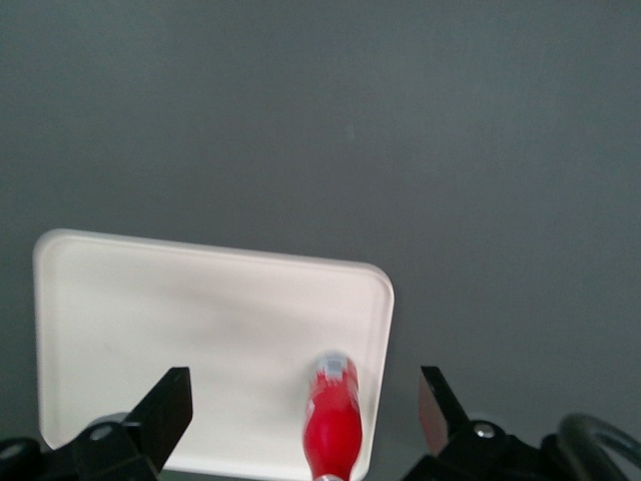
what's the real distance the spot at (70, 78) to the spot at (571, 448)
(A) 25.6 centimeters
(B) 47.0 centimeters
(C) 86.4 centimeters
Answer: (B) 47.0 centimeters
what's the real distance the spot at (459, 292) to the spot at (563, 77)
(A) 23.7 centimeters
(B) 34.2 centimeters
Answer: (A) 23.7 centimeters
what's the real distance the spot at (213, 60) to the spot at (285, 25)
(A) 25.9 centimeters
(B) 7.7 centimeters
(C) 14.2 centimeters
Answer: (B) 7.7 centimeters
